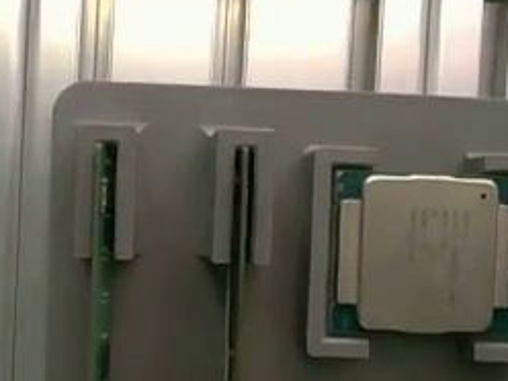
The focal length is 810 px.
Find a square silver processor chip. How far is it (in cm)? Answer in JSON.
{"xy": [427, 226], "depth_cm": 22.1}
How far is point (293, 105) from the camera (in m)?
0.234
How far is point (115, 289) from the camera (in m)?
0.233
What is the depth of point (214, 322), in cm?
23.4
